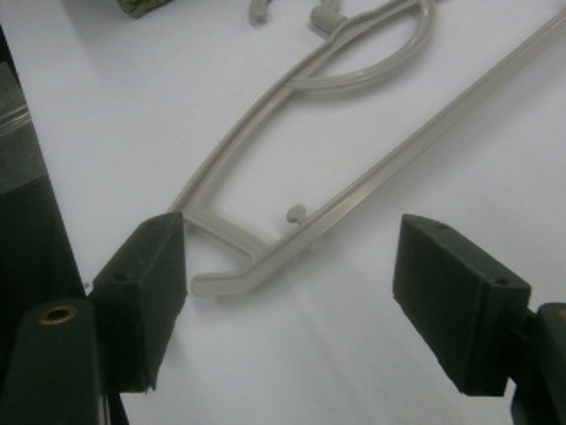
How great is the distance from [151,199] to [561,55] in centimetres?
25.0

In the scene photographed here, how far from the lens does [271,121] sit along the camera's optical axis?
0.760 ft

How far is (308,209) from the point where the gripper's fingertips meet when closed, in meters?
0.089

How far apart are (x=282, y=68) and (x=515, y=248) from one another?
0.169 meters

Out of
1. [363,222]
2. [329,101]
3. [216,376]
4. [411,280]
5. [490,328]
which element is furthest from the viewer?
[329,101]

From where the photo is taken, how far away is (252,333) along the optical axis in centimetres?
17.3

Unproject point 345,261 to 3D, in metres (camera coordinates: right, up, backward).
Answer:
(0.029, -0.023, -0.185)

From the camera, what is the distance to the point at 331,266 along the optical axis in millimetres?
185

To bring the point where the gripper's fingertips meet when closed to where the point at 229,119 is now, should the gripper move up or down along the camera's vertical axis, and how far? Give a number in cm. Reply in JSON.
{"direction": "up", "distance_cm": 6.6}

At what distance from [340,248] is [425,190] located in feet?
0.176

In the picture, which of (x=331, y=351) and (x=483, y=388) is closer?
(x=483, y=388)

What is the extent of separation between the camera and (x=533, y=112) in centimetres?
21.6

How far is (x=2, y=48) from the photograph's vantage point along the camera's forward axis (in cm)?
108.7

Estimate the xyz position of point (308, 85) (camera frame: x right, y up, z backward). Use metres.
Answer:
(0.015, 0.077, -0.237)

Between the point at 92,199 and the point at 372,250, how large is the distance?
15.9cm

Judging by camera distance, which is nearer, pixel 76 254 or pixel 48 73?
pixel 76 254

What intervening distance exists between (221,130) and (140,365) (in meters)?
0.182

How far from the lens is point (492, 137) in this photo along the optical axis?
21.1 cm

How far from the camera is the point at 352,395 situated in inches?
6.21

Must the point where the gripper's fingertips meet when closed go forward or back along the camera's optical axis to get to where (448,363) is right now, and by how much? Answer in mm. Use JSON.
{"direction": "back", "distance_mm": 32}

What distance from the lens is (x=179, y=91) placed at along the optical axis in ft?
0.828

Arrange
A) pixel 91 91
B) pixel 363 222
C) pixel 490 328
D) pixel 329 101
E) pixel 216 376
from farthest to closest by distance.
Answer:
1. pixel 91 91
2. pixel 329 101
3. pixel 363 222
4. pixel 216 376
5. pixel 490 328

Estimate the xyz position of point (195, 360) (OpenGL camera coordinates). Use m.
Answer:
(-0.039, -0.066, -0.169)

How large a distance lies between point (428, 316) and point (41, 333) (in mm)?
77

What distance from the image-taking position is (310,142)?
22.1cm

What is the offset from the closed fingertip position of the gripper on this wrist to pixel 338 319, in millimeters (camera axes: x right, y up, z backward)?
(24, -39, -60)

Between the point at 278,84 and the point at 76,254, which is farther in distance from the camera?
the point at 278,84
